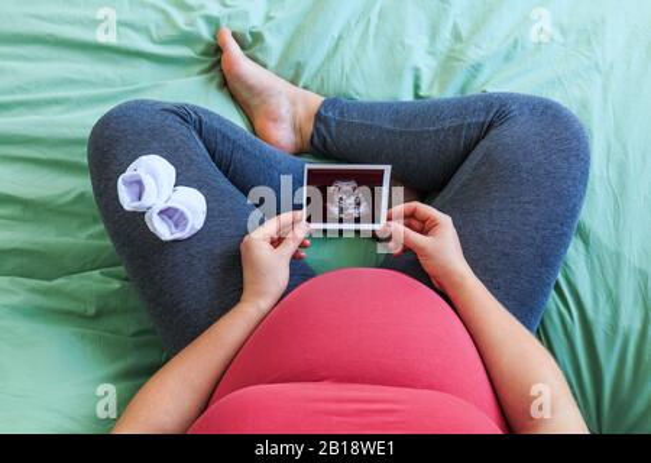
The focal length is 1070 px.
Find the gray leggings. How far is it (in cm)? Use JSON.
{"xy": [423, 146], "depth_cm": 163.6}
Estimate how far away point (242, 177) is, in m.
1.628
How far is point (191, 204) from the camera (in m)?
1.480
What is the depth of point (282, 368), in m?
1.265
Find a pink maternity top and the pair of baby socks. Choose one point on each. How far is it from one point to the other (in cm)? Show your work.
Pink maternity top: at (358, 365), depth ≈ 124.0 cm
Pair of baby socks: at (161, 198), depth ≈ 146.9 cm
Gap in the image plane ≈ 32.9 cm
Depth gap = 146.9 − 124.0 = 22.9 cm
Straight-line distance = √(gap in the image plane² + depth gap²) = √(32.9² + 22.9²) = 40.1 cm
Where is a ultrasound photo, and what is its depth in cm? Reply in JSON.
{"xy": [346, 196], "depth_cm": 159.0}
